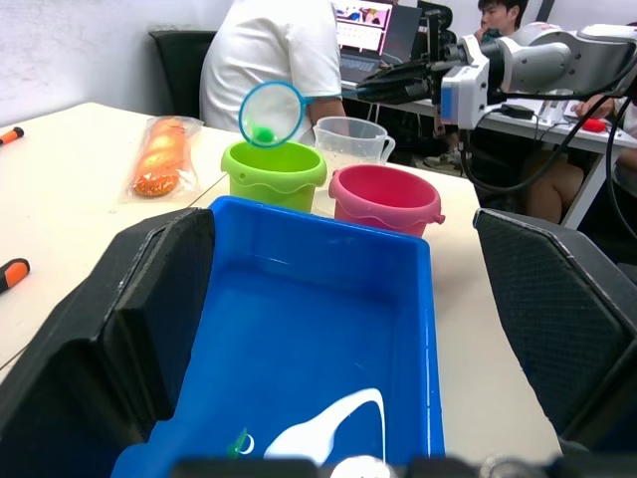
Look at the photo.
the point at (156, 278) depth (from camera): 6 cm
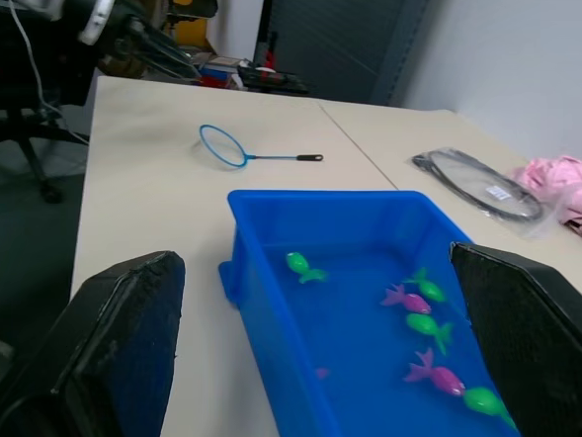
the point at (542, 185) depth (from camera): 69 cm
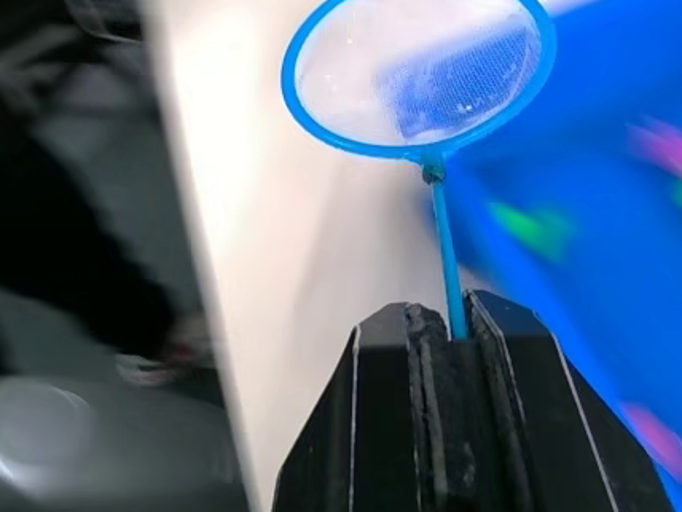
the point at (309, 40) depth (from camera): 18 cm
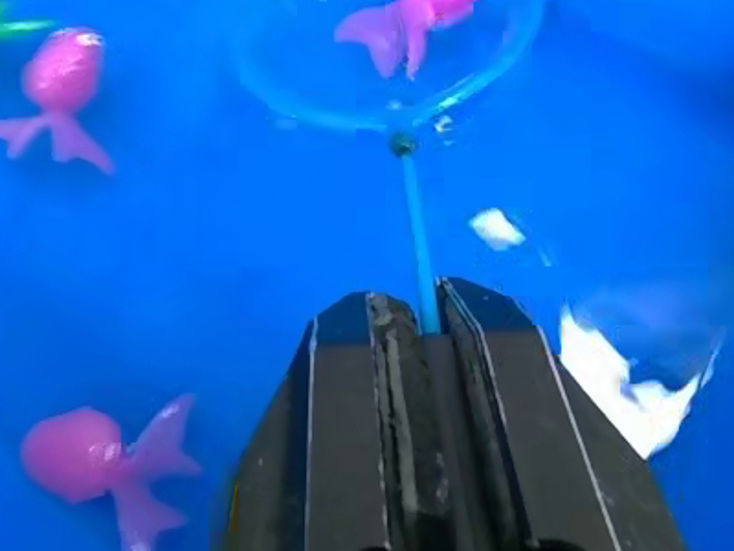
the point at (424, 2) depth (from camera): 16 cm
